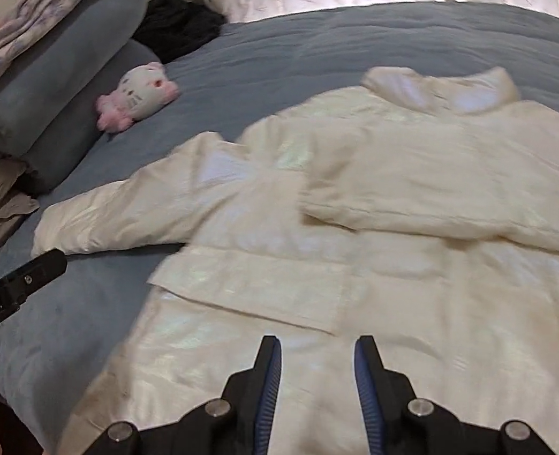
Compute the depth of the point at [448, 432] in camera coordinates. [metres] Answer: 0.055 metres.
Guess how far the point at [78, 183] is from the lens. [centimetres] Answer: 65.3 centimetres.
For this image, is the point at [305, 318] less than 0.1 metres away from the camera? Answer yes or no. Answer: No.
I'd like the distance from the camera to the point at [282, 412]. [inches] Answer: 7.2 inches.
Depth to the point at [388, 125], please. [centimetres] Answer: 35.0 centimetres.
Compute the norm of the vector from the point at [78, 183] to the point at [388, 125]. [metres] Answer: 0.660 metres.
